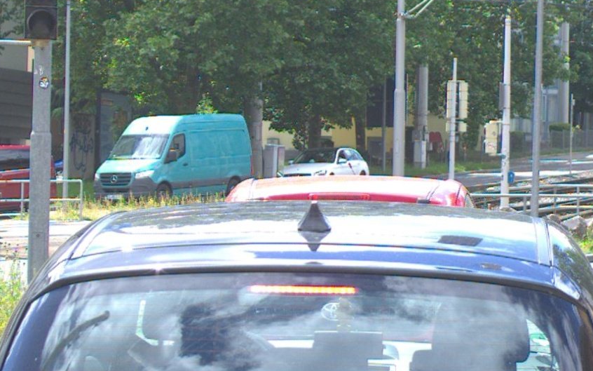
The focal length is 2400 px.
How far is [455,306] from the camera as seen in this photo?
461 cm

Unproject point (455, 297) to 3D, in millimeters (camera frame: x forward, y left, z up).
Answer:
(4595, -303, -212)

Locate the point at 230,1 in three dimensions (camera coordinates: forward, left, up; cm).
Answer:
(7081, 194, 538)

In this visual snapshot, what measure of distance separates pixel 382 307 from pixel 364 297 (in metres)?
0.06

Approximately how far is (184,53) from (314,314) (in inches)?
2595

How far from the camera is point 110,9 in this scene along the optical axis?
75.7m

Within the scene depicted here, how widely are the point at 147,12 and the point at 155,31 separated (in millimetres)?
1612

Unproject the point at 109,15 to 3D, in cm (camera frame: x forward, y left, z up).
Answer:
(7355, 572, 515)

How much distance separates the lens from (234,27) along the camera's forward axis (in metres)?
71.5

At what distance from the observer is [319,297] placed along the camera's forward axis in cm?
467

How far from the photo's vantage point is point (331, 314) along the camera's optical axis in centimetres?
461

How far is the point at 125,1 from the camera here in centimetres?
7730

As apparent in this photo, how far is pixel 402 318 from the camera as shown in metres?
4.63

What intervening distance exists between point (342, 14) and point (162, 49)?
7.81 meters

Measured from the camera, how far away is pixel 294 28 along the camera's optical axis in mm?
72324

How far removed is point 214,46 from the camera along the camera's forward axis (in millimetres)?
74334
